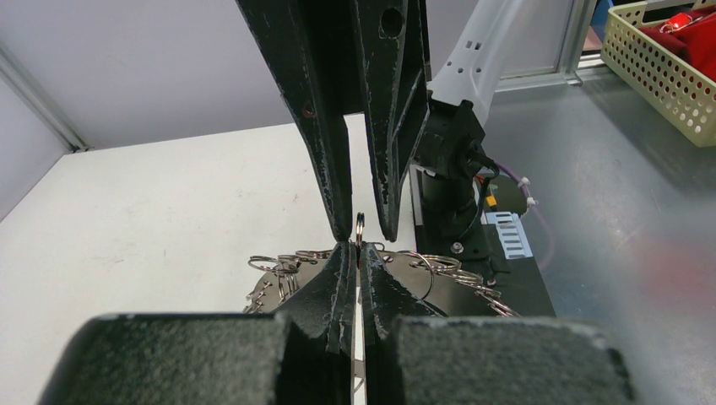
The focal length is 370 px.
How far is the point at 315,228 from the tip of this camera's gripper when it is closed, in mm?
345

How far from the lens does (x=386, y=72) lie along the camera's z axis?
13.2 centimetres

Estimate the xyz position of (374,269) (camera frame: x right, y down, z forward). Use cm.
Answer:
(0.3, 1.9, 10.9)

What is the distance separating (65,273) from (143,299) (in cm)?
15.2

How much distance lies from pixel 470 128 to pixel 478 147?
0.079 ft

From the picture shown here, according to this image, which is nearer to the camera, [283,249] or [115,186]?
[283,249]

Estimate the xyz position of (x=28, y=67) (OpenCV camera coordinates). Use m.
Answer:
(-0.604, -0.252, 0.654)

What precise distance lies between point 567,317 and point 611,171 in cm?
23.3

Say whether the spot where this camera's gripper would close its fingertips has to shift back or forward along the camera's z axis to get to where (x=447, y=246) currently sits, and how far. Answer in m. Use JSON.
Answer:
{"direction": "forward", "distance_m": 0.277}

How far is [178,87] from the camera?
2.209ft

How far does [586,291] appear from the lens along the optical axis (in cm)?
37.3

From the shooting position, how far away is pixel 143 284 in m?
0.47

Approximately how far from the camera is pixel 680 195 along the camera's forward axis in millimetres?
434

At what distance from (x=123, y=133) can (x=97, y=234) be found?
29.4 centimetres

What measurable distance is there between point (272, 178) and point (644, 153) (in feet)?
1.74

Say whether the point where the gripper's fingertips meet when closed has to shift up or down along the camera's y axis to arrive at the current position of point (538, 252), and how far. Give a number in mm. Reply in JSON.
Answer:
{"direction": "down", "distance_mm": 34}

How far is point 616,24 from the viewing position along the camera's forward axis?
0.58 m

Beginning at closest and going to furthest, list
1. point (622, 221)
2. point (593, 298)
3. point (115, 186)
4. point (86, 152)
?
point (593, 298) → point (622, 221) → point (115, 186) → point (86, 152)

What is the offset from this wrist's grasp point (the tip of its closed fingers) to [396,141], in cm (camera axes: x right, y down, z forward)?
(1.6, -4.6, 0.5)

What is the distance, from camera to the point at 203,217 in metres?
0.54

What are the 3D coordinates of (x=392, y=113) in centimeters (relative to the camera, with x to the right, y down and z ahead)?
(1.1, -3.6, 14.1)

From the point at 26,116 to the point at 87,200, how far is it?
0.24m

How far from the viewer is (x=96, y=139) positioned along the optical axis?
2.505ft

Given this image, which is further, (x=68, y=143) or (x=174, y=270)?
(x=68, y=143)

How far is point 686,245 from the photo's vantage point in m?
0.39

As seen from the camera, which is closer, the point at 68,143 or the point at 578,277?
the point at 578,277

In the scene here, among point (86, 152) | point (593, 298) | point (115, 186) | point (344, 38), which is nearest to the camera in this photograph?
point (344, 38)
